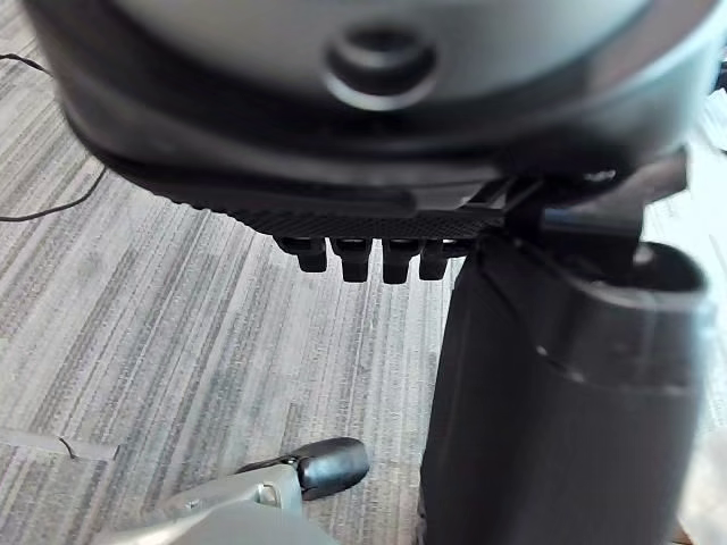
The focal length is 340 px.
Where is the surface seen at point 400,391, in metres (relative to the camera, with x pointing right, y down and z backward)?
(0.039, 0.182, -0.609)

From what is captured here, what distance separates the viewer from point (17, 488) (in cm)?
43.7

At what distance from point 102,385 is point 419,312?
0.540m

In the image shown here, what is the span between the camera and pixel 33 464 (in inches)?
17.83

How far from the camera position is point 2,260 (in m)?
0.551

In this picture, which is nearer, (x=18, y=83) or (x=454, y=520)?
(x=454, y=520)

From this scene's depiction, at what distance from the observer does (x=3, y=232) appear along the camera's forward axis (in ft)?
1.853

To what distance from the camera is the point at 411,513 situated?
540mm

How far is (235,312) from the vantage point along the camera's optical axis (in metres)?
0.599

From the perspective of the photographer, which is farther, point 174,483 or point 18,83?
point 18,83

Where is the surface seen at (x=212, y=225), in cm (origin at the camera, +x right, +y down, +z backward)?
(-32.0, -12.6, -65.3)

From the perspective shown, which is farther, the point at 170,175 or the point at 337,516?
the point at 337,516

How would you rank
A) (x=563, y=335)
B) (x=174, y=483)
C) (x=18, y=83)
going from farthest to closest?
1. (x=18, y=83)
2. (x=174, y=483)
3. (x=563, y=335)

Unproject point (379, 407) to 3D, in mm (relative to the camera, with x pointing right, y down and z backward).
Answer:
(2, 204, -590)

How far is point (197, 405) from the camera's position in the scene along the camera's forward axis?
1.747 feet

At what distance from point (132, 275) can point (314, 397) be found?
0.382m

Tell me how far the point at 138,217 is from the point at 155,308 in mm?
187

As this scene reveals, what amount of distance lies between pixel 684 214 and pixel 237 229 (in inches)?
50.49

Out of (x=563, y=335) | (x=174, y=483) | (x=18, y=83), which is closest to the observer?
(x=563, y=335)

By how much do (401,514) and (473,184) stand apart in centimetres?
61.0

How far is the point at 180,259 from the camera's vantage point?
2.022 ft

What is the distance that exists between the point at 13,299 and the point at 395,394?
64.8cm

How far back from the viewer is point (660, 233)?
97.2cm
